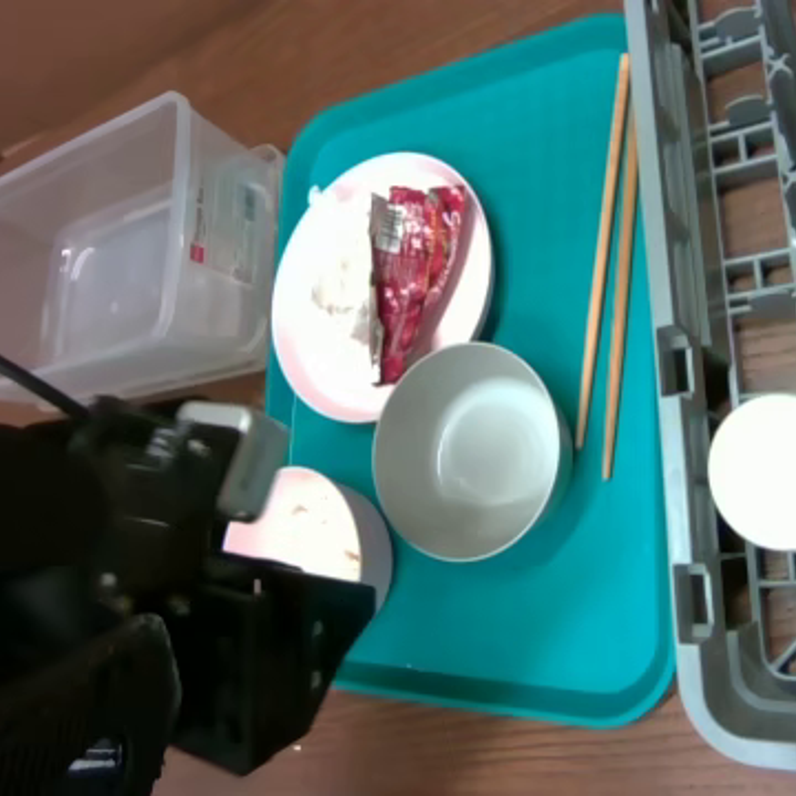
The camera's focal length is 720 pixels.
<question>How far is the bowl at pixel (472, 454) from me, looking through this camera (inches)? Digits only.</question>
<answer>17.2</answer>
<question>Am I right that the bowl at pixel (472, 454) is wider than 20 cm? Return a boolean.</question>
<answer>false</answer>
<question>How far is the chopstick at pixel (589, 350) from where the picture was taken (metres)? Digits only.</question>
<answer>0.410</answer>
